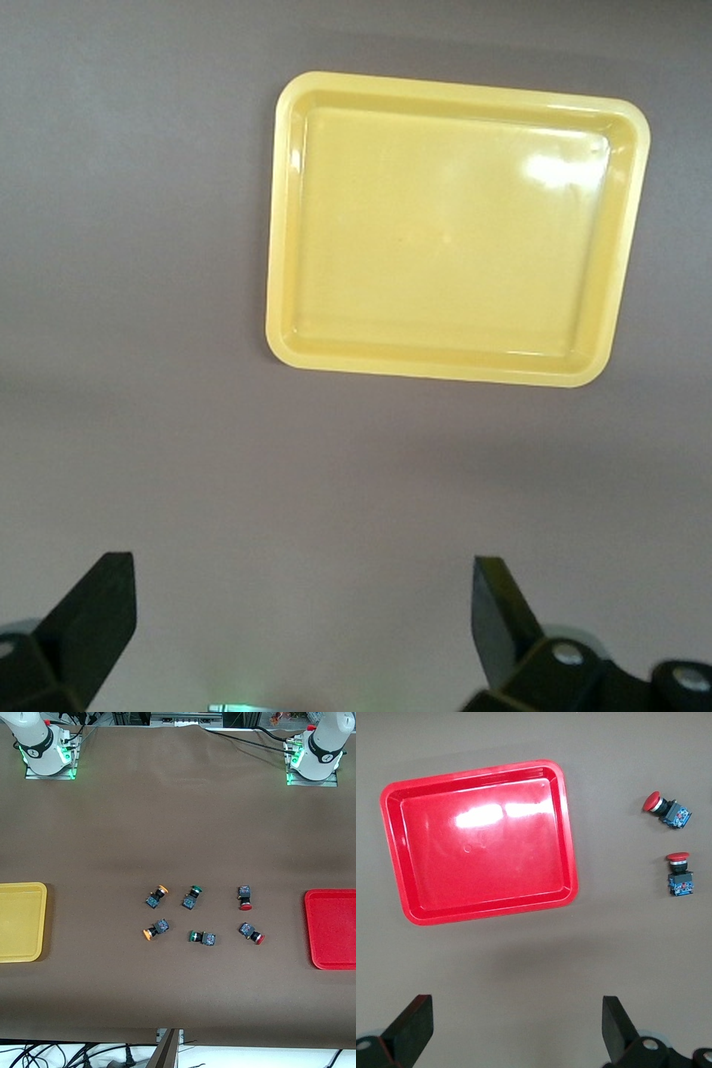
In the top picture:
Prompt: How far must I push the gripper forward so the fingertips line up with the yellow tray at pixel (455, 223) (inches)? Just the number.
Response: 15.9

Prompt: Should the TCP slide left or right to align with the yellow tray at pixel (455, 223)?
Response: right

